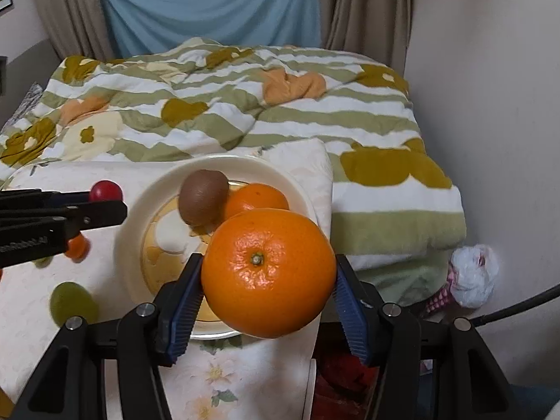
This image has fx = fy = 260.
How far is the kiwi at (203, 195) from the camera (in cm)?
26.5
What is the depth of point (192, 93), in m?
0.85
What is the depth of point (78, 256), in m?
0.24
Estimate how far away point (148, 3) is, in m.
1.07
